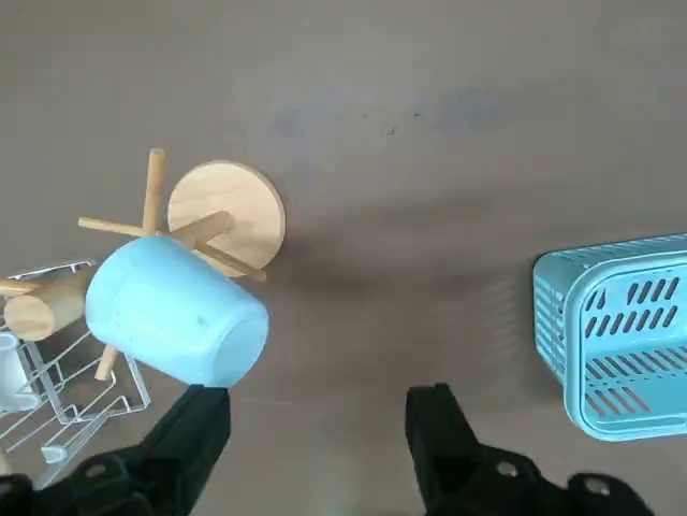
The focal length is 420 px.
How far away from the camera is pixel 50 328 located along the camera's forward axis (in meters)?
0.210

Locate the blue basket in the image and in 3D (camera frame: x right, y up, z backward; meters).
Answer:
(623, 334), at (0.387, -0.102, -0.577)

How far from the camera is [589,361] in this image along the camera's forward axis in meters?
0.565

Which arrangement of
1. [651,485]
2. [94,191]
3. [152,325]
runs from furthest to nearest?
1. [651,485]
2. [94,191]
3. [152,325]

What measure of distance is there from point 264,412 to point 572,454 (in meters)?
0.475

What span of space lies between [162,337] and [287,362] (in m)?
0.387

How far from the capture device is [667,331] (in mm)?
577

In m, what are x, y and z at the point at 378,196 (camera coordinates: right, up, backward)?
(0.040, 0.085, -0.534)

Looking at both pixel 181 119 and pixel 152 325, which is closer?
pixel 152 325

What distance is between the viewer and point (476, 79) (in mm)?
498

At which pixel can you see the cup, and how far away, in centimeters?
(177, 312), 22.4 centimeters

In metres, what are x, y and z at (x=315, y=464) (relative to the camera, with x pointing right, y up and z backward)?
(-0.049, -0.313, -0.639)

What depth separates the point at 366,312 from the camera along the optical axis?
0.574 metres

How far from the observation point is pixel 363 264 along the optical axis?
557 millimetres

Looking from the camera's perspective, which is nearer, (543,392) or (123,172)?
(123,172)

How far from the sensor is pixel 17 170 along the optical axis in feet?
1.736

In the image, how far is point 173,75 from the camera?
0.499 meters

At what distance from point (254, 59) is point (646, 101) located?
1.571ft

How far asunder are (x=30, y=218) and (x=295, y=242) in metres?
0.353
